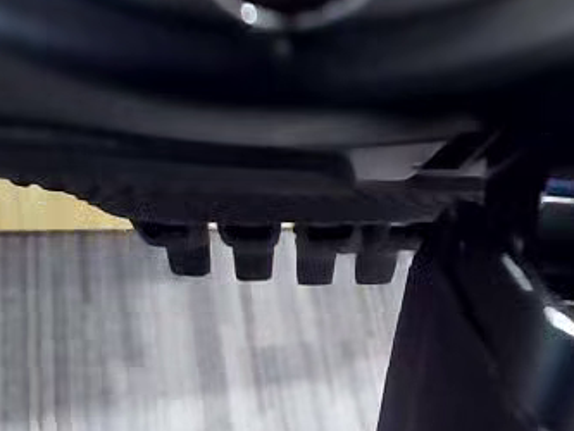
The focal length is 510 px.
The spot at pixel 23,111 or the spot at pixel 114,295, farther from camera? the spot at pixel 114,295
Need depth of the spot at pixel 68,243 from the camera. 626 mm
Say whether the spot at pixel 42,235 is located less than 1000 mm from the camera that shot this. yes
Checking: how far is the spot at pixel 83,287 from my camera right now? 609 mm
